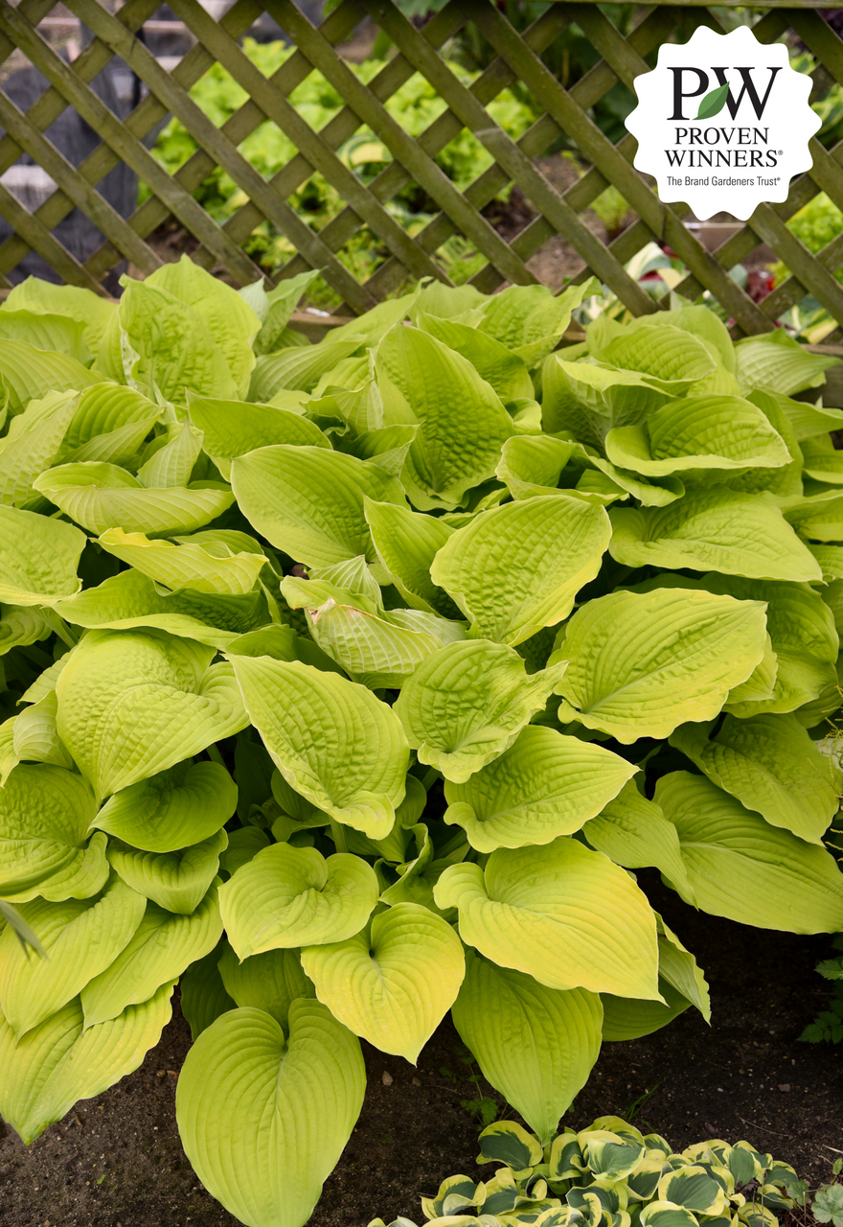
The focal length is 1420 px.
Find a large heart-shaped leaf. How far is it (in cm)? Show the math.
Location: (557, 918)
Edge pixels: (444, 874), (657, 955)
Span in pixels = sqrt((657 - 444)^2 + (955 - 874)^2) = 228 px
Real span ≈ 23.0 cm
Distance from the camera = focal length * real span / span in pixels = 1420 * 23.0 / 228 = 143.2 cm
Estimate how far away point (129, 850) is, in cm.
151.9
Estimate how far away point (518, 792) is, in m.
1.537
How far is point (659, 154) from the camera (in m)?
1.932
